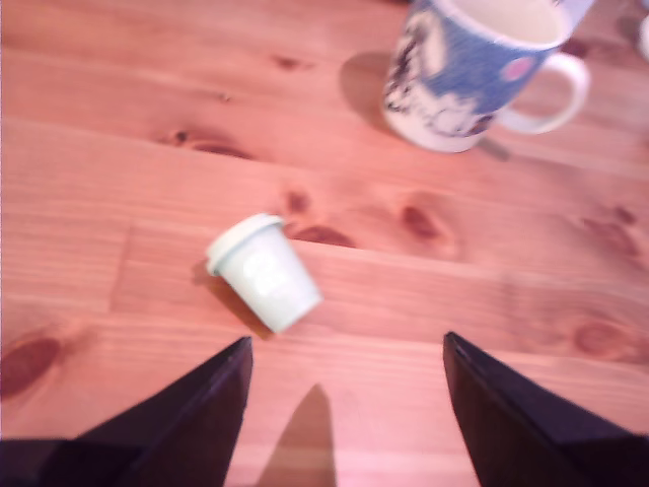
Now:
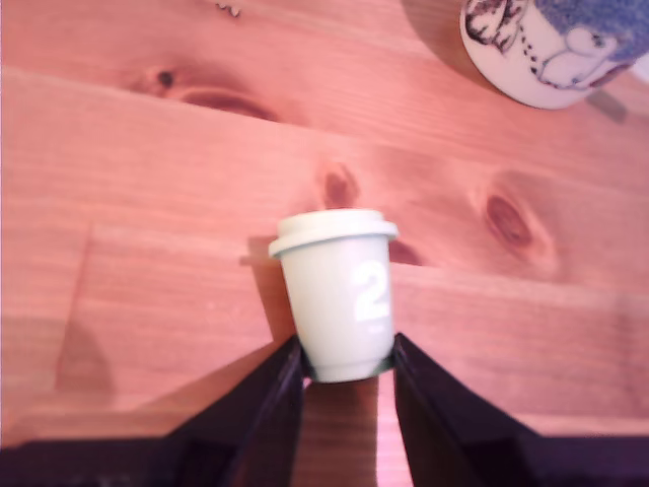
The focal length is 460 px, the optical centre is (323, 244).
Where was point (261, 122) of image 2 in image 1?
[244, 161]
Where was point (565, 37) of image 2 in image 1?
[440, 100]
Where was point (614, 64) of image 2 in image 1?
[479, 116]
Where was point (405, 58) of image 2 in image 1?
[343, 122]
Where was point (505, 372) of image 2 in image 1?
[417, 316]
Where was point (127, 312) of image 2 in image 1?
[155, 269]
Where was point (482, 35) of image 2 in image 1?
[392, 105]
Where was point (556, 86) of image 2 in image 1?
[446, 135]
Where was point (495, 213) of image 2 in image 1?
[409, 217]
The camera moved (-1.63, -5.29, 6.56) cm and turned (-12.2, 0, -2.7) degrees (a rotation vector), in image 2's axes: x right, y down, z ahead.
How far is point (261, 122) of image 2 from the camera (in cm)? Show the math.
Same point in image 1: (244, 161)
Lens distortion: small
Without the rotation = (244, 161) rotated by (12.2, 0, 2.7) degrees = (245, 50)
Parallax in y = 50 - 122 = -72 px
Pixels from centre = 50 - 244 = -194 px
Depth = (focal length * move down - pixels from centre * move ahead) / parallax = (460 * (-5.29) - (-194) * 6.56) / (-72) = (-2433.4 - (-1272.64)) / (-72) = -1160.76 / (-72) = 16.1 cm
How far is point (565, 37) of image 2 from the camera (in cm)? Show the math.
Same point in image 1: (440, 100)
Lens distortion: small
Without the rotation = (440, 100) rotated by (12.2, 0, 2.7) degrees = (461, -11)
Parallax in x = 461 - 565 = -104 px
Pixels from centre = 461 - 323 = 138 px
Depth = (focal length * move right - pixels from centre * move ahead) / parallax = (460 * (-1.63) - 138 * 6.56) / (-104) = (-749.8 - 905.28) / (-104) = -1655.08 / (-104) = 15.9 cm
